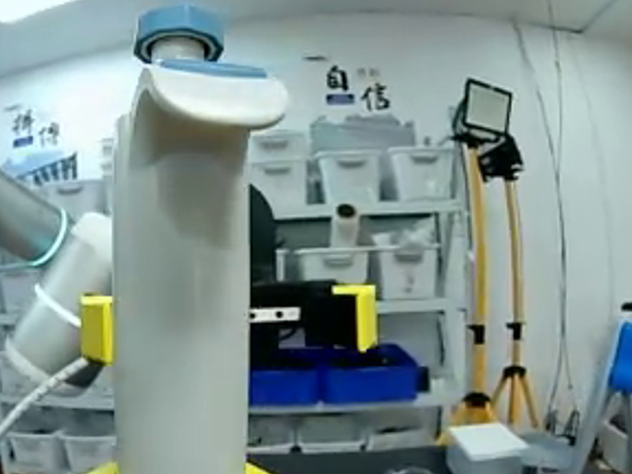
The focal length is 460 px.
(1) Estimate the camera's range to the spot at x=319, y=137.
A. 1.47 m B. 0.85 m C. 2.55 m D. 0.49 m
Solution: C. 2.55 m
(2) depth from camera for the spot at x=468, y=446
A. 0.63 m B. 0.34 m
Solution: A. 0.63 m
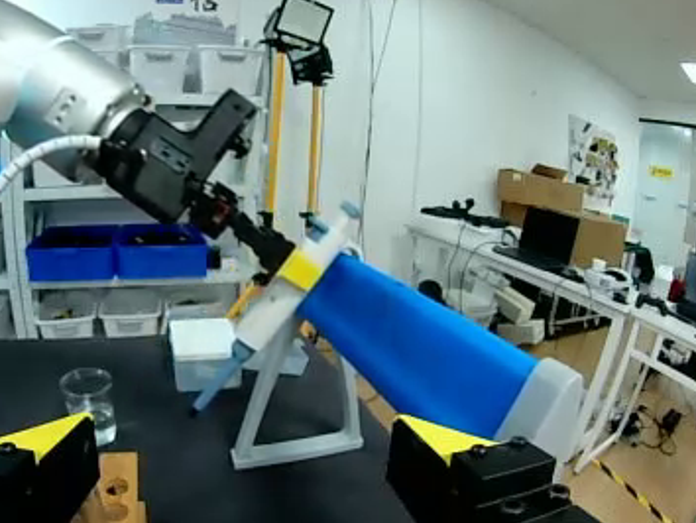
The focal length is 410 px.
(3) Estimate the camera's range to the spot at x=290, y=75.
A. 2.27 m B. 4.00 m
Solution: A. 2.27 m
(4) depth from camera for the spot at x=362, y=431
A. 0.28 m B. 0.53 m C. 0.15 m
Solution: B. 0.53 m
